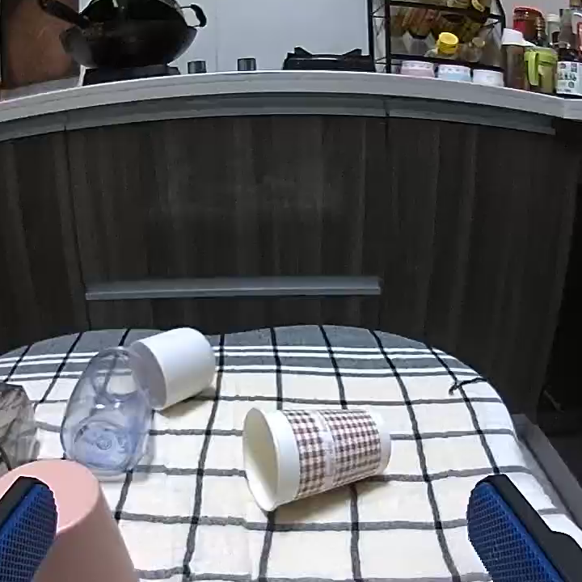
> If the image were rotated by 180 degrees, would the white cup @ x=170, y=364 lie to the left or right of the patterned paper cup @ x=296, y=452?
[A] right [B] left
A
> If the picture were gradually cropped from its right side, which of the patterned paper cup @ x=296, y=452 or the white cup @ x=170, y=364 would survive longer?
[A] the white cup [B] the patterned paper cup
A
> If y coordinates were measured upward from the bottom edge of the photo, which of the patterned paper cup @ x=296, y=452 or the white cup @ x=170, y=364 would have the larger y?
[A] the patterned paper cup [B] the white cup
B
> Sorting the white cup @ x=170, y=364 and the patterned paper cup @ x=296, y=452 by pixel row counted from the top, largest first, which ends up first in the list: the white cup @ x=170, y=364 or the patterned paper cup @ x=296, y=452?
[A] the patterned paper cup [B] the white cup
A
